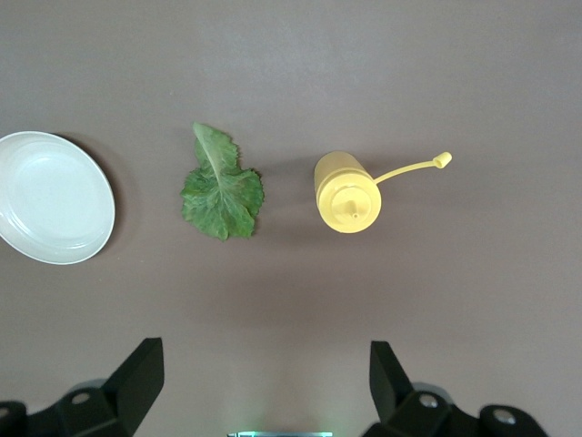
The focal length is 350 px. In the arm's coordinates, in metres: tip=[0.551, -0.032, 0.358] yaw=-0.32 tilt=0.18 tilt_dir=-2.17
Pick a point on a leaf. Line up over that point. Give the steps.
Leaf: at (223, 195)
Spot straight below the gripper: (294, 190)
Gap right in the picture ≈ -0.100 m
Gap up in the picture ≈ -0.001 m
Picture right, in the arm's axes = (cos(yaw), sin(yaw)) = (cos(-0.32), sin(-0.32)) = (0.949, -0.315)
Picture up, in the arm's axes = (-sin(yaw), cos(yaw)) = (0.315, 0.949)
Move = gap right × picture right + gap up × picture up = -0.100 × (0.949, -0.315) + (-0.001) × (0.315, 0.949) = (-0.095, 0.031) m
Goal = tip + move = (0.551, -0.032) + (-0.095, 0.031) = (0.456, -0.001) m
Length of the move = √((-0.095)² + 0.031²) = 0.100 m
Lined up before moving (within 0.02 m)? 0.100 ≥ 0.02, so no
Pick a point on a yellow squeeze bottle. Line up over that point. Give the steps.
Yellow squeeze bottle: at (348, 198)
Spot straight below the gripper: (294, 190)
Gap right in the picture ≈ 0.057 m
Gap up in the picture ≈ 0.028 m (measured in the arm's xy plane; from this camera angle, the point appears below the landing spot)
Picture right, in the arm's axes = (cos(yaw), sin(yaw)) = (cos(-0.32), sin(-0.32)) = (0.949, -0.315)
Picture up, in the arm's axes = (-sin(yaw), cos(yaw)) = (0.315, 0.949)
Move = gap right × picture right + gap up × picture up = 0.057 × (0.949, -0.315) + 0.028 × (0.315, 0.949) = (0.063, 0.009) m
Goal = tip + move = (0.551, -0.032) + (0.063, 0.009) = (0.614, -0.023) m
Length of the move = √(0.063² + 0.009²) = 0.064 m
Lined up before moving (within 0.02 m)? 0.064 ≥ 0.02, so no
